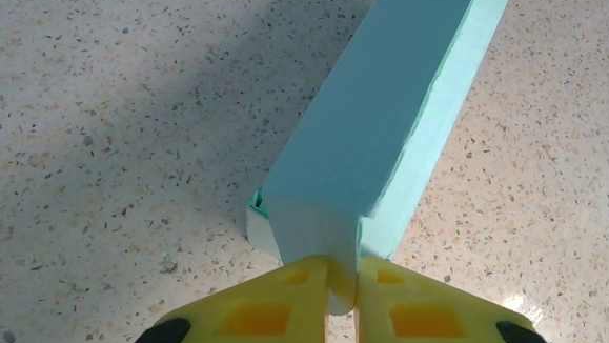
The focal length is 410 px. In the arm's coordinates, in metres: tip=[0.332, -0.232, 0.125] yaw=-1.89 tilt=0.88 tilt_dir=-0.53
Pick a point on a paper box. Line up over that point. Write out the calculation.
Paper box: at (389, 85)
Where the gripper would land: (286, 283)
Error right in the image ≈ 0.008 m
Error up in the image ≈ 0.044 m
Image right, in the arm's axes = (cos(yaw), sin(yaw)) = (cos(-1.89), sin(-1.89)) = (-0.314, -0.949)
Image up, in the arm's axes = (-sin(yaw), cos(yaw)) = (0.949, -0.314)
Move = error right × image right + error up × image up = 0.008 × (-0.314, -0.949) + 0.044 × (0.949, -0.314) = (0.039, -0.021) m
Goal = tip + move = (0.332, -0.232) + (0.039, -0.021) = (0.371, -0.253) m
Length of the move = √(0.039² + (-0.021)²) = 0.044 m
Already lined up (within 0.02 m)? 0.044 ≥ 0.02, so no
